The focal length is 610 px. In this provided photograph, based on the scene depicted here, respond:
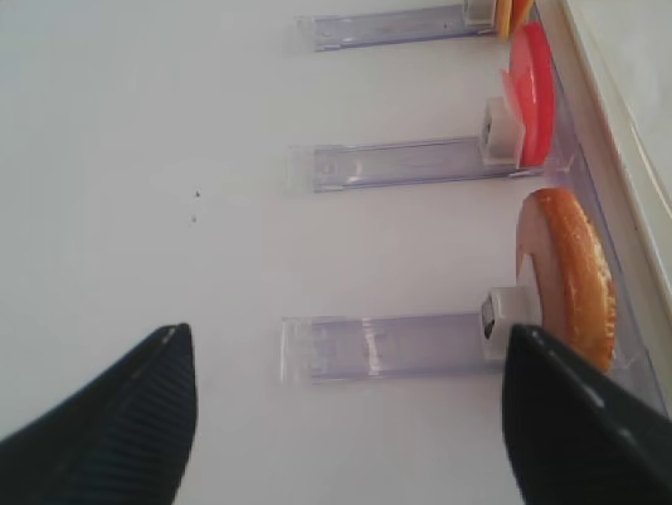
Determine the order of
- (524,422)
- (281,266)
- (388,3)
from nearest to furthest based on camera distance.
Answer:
1. (524,422)
2. (281,266)
3. (388,3)

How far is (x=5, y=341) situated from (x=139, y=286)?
0.083 metres

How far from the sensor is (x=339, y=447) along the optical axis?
31.7cm

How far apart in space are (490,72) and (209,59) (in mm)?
220

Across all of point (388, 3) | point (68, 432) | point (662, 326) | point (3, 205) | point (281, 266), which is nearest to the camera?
point (68, 432)

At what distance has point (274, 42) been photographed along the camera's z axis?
49.0 centimetres

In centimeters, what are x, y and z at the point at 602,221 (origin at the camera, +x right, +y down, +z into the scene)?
(15.2, -1.8, 35.2)

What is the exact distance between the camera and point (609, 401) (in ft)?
0.294

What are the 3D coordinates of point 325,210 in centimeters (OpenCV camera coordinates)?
(-0.7, -2.6, 39.1)

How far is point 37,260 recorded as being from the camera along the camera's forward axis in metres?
0.406

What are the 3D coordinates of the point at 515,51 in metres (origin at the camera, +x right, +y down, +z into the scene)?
(0.100, -0.112, 0.337)

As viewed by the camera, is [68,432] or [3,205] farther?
[3,205]

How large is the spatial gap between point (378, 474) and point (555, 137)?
227 millimetres

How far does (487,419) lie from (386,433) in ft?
0.163

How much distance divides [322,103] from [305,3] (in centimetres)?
12.3

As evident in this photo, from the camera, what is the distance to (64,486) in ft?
0.231

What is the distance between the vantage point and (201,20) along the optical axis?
1.684ft

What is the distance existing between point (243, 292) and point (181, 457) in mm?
257

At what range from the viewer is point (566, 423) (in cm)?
9.4

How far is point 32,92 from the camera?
49.1 centimetres

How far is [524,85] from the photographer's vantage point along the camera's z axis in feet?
1.084

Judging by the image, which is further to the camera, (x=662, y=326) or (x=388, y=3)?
(x=388, y=3)

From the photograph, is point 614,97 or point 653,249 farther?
point 614,97
